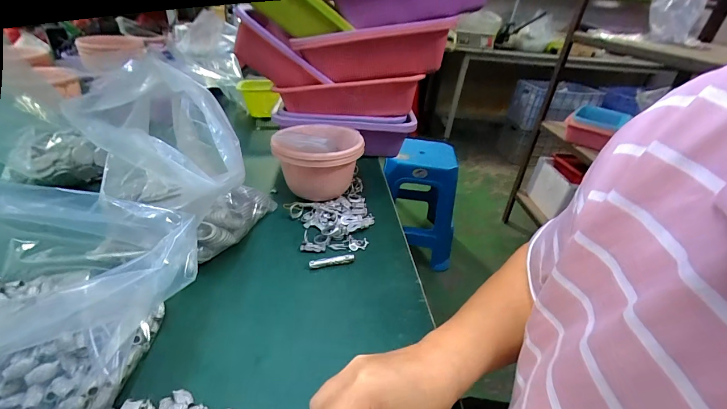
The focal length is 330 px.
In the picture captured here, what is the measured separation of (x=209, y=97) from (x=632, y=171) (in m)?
0.409

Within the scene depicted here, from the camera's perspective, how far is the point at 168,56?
99.4cm

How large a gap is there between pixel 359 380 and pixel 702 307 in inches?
7.52

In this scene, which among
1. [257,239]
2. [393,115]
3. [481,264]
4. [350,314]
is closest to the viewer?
[350,314]

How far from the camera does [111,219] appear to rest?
0.304 m

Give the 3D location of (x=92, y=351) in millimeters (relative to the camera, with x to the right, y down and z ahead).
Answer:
(-236, 128, 288)

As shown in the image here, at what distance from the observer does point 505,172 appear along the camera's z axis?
2.093 metres

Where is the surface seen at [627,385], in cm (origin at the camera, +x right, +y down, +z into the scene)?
(12.4, 8.5, 15.5)

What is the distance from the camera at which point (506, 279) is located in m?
0.327

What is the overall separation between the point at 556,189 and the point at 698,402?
142.5 cm

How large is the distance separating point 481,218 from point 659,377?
1729 mm

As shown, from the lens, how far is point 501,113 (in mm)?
2293

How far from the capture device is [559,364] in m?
0.196

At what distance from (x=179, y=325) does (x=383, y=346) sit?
0.713 ft

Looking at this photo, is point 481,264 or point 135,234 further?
point 481,264

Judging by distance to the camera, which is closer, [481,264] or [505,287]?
[505,287]

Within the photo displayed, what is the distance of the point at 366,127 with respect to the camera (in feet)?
2.141

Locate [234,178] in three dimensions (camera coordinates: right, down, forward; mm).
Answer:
(-128, -26, 329)

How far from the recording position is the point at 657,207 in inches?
6.80

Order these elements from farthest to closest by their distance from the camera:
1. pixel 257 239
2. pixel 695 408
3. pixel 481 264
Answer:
pixel 481 264
pixel 257 239
pixel 695 408

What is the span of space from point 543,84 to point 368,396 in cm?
209.9

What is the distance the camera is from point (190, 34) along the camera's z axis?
1257mm

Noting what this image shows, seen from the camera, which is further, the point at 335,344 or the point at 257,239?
the point at 257,239
